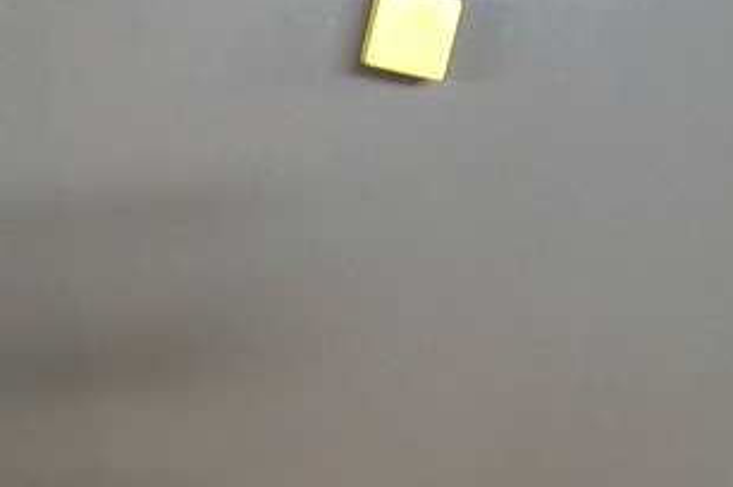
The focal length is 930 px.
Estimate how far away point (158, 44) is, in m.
0.617
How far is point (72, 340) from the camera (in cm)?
66.8
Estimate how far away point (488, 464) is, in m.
0.679
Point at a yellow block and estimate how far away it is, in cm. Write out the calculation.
Position in the image: (411, 32)
Endpoints: (368, 21), (452, 41)
Apparent size = √((452 − 368)² + (41 − 21)²) = 86 px
True size ≈ 5.4 cm
Distance from the camera = focal length × true size ÷ apparent size = 930 × 5.4 ÷ 86 = 58.4 cm
